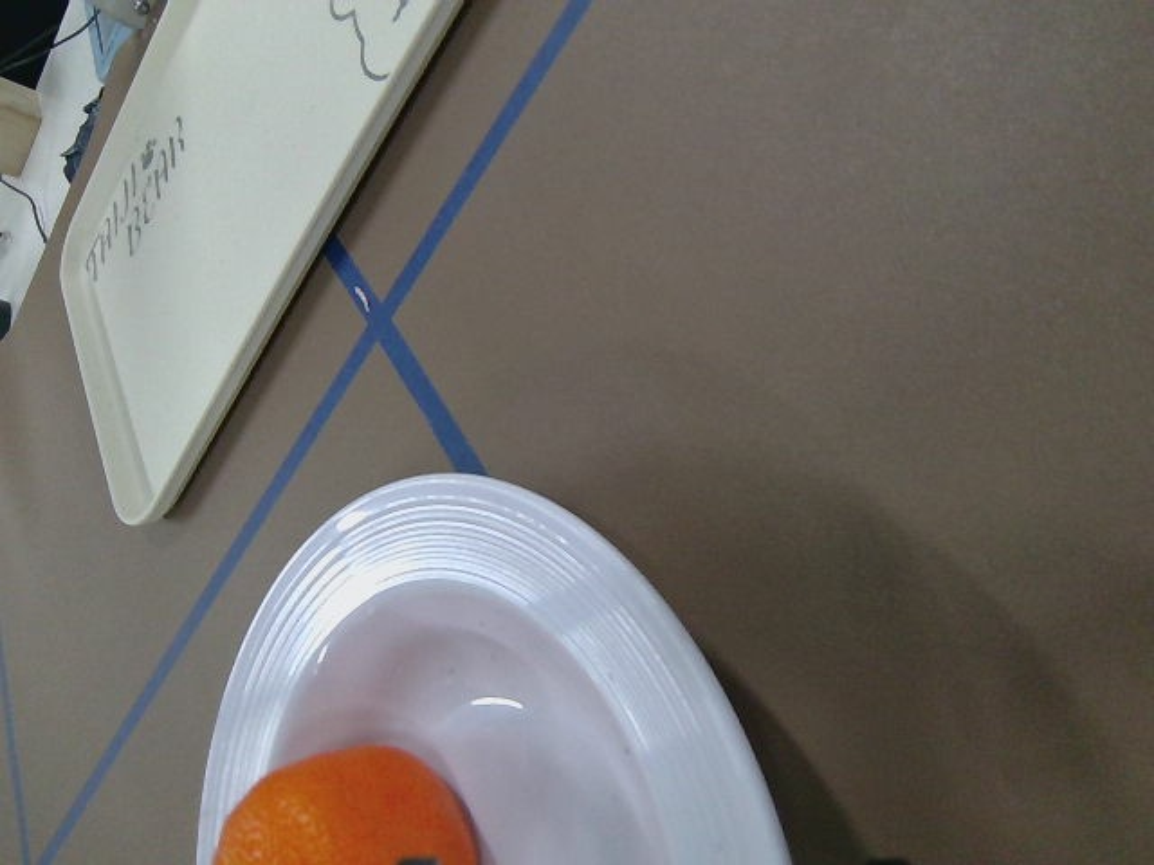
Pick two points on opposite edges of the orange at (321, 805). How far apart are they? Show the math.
True size ≈ 5.5 cm
Endpoints: (238, 805), (458, 805)
Size in the image = 458 - 238 = 220 px
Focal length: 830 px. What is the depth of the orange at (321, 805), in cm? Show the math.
Depth = focal length · true size / size in the image = 830 · 5.5 / 220 = 20.8 cm
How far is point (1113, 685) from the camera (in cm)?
15.0
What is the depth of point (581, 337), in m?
0.248
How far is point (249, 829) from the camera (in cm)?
20.4
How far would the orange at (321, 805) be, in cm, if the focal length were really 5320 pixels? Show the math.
Depth = focal length · true size / size in the image = 5320 · 5.5 / 220 = 133.0 cm
